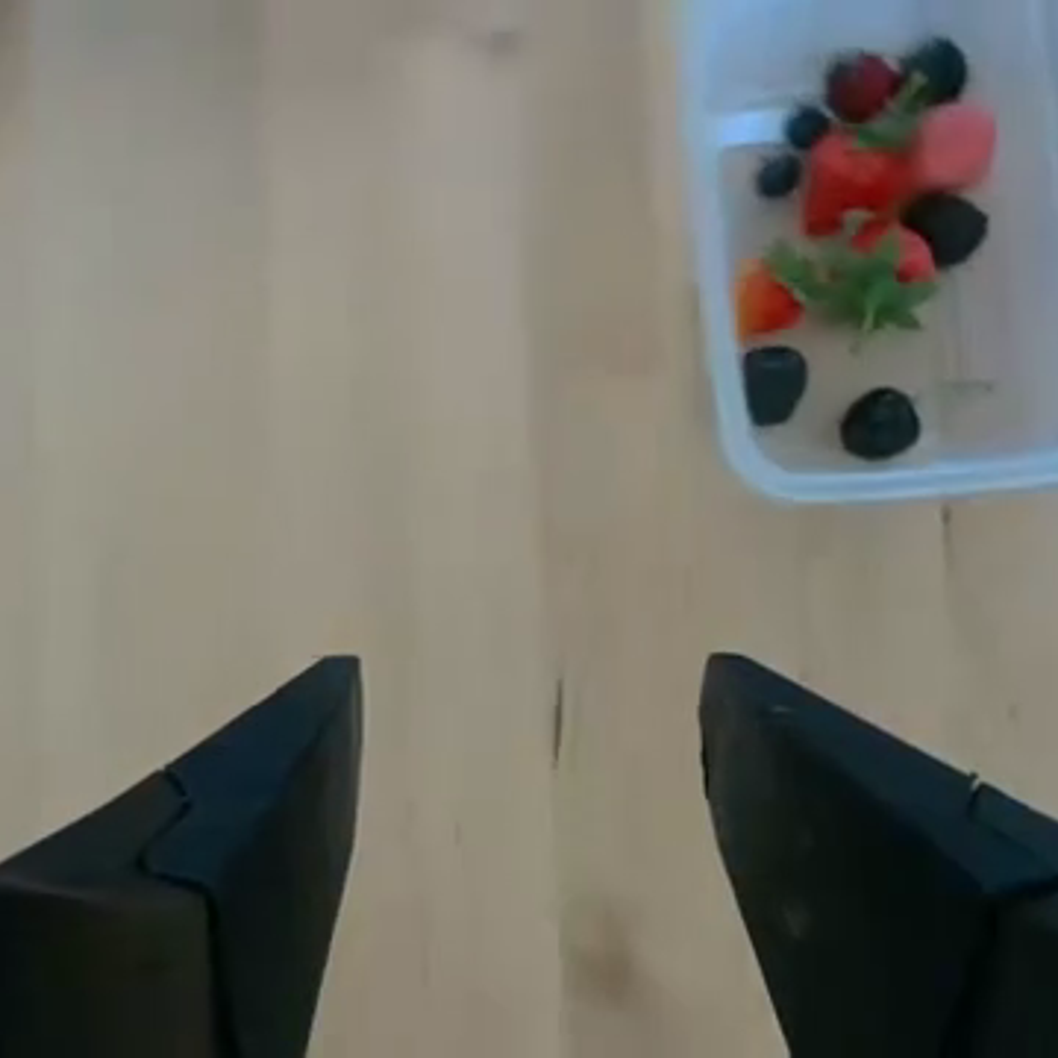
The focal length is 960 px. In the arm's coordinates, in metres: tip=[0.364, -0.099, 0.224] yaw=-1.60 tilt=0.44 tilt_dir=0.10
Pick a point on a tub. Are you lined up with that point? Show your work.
Tub: at (915, 236)
Spot straight below the gripper: (497, 649)
Error right in the picture ~ 0.143 m
Error up in the picture ~ 0.139 m
Picture right, in the arm's axes = (cos(yaw), sin(yaw)) = (cos(-1.60), sin(-1.60)) = (-0.029, -1.000)
Picture up, in the arm's axes = (-sin(yaw), cos(yaw)) = (1.000, -0.029)
Move = error right * picture right + error up * picture up = 0.143 * (-0.029, -1.000) + 0.139 * (1.000, -0.029) = (0.135, -0.147) m
Target = tip + move = (0.364, -0.099) + (0.135, -0.147) = (0.499, -0.246) m
Length of the move = sqrt(0.135**2 + (-0.147)**2) = 0.200 m
Lined up (within 0.02 m)? 0.200 >= 0.02, so no
